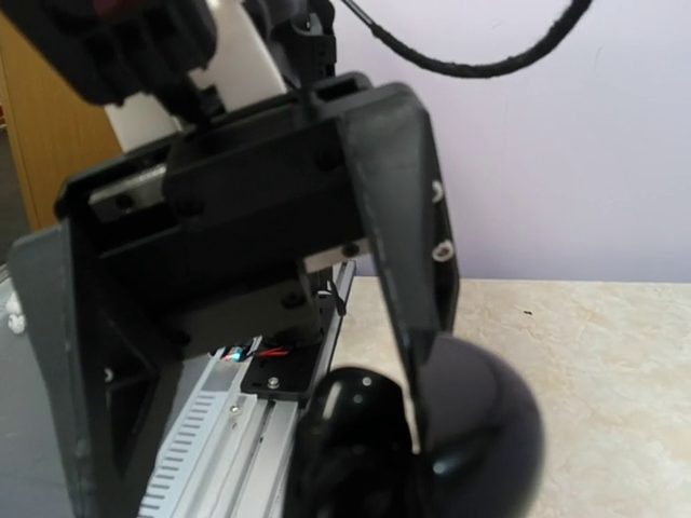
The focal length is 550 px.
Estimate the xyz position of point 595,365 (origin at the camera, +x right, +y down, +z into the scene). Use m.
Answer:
(0.270, 0.112, 0.546)

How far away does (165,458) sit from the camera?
1.488 feet

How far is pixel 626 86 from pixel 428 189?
0.668 m

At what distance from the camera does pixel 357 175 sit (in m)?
0.122

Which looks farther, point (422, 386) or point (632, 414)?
point (632, 414)

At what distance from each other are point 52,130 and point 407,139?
1.558 meters

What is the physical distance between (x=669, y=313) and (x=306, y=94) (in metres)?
0.649

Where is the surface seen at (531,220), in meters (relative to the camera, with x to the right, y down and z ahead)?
(0.267, -0.054, 0.744)

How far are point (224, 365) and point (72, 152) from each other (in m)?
1.129

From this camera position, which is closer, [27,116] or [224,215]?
[224,215]

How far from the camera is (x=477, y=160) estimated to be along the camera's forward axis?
0.719 metres

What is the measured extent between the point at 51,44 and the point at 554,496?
0.439 m

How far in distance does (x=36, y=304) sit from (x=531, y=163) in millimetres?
686

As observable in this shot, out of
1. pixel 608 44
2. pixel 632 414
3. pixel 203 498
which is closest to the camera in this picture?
pixel 203 498

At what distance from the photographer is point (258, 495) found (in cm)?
41.6

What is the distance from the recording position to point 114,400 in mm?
150

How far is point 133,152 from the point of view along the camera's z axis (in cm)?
15.8

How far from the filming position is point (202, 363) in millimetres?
585

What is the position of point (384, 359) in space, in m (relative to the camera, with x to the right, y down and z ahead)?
(0.048, 0.107, 0.581)

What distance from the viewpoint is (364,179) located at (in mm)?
120

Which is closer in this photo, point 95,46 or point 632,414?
point 95,46

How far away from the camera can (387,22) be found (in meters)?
0.659

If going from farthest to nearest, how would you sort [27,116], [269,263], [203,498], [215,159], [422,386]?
[27,116]
[203,498]
[269,263]
[215,159]
[422,386]
